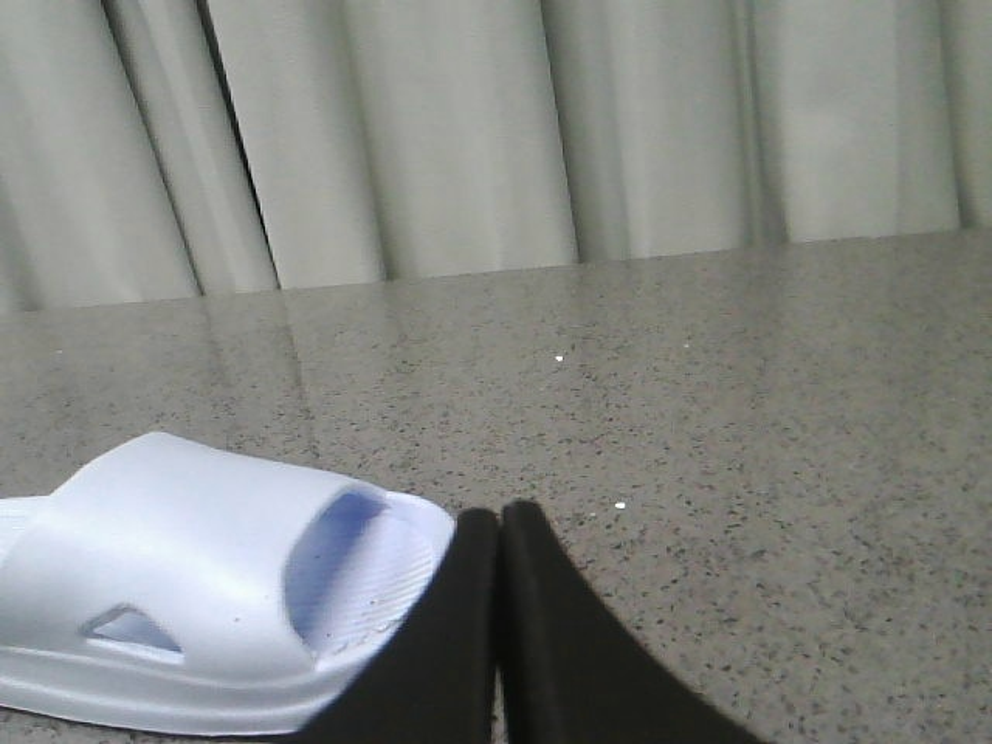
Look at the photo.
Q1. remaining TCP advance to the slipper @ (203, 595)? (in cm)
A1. 7.8

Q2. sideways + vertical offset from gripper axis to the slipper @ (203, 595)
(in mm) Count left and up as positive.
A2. (+82, -66)

